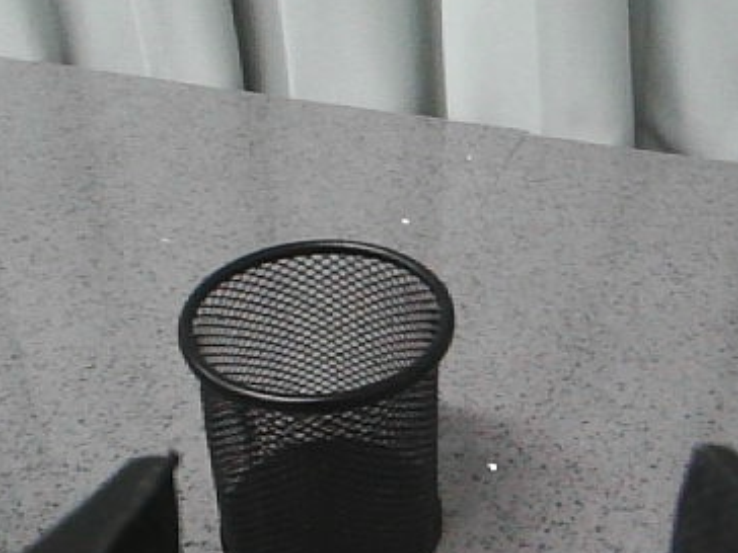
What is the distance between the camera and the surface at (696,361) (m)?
0.445 metres

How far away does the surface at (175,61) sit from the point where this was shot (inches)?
29.1 inches

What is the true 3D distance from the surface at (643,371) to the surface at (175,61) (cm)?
44.8 centimetres

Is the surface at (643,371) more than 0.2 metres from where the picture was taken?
yes

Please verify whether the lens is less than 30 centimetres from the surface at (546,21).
no

